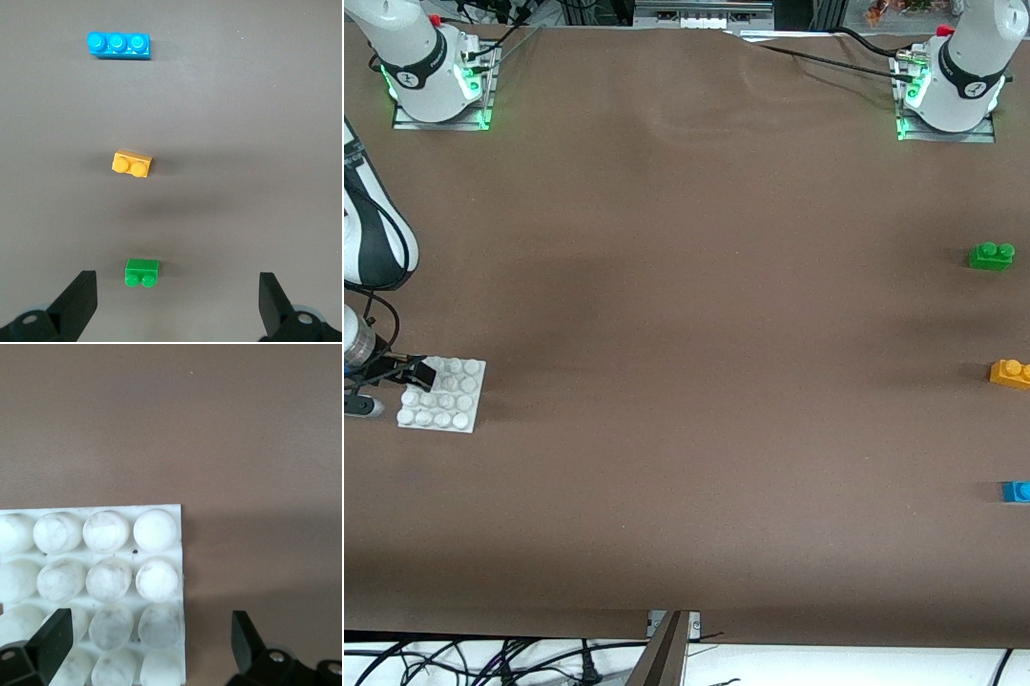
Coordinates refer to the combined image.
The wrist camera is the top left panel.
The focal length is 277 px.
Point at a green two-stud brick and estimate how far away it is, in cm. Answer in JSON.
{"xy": [142, 272], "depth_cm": 53.6}
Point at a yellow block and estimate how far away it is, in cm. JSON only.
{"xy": [132, 164], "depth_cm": 48.2}
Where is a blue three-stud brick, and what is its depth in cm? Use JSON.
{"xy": [117, 44], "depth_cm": 43.1}
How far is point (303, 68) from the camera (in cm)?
50.1
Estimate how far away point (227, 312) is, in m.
0.622
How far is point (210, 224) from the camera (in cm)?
56.5
